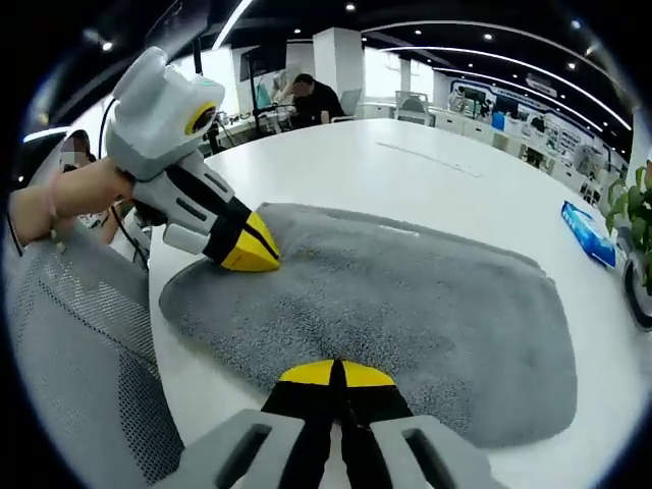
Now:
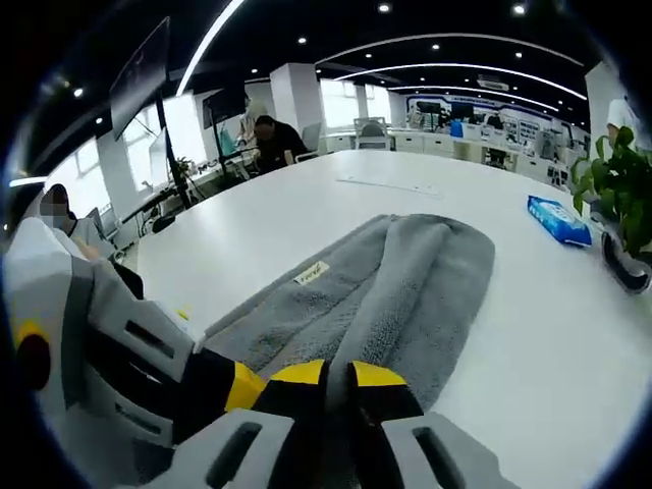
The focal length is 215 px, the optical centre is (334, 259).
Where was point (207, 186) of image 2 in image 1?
[238, 137]
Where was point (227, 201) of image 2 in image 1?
[258, 149]
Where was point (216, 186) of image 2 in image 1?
[247, 138]
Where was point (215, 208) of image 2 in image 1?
[245, 155]
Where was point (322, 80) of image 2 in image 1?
[367, 49]
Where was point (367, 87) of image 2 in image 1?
[412, 62]
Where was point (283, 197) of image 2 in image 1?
[317, 151]
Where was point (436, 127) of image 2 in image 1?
[478, 115]
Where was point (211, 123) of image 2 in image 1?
[248, 76]
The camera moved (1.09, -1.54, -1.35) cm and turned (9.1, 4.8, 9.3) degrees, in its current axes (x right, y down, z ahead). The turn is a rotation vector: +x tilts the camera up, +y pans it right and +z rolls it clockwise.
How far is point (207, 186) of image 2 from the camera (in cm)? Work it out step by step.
Same point in image 1: (238, 137)
Lens distortion: too large to triangulate
Estimated depth ≈ 169.8 cm
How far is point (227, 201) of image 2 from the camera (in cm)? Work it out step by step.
Same point in image 1: (258, 149)
Lens distortion: too large to triangulate
Estimated depth ≈ 61.3 cm
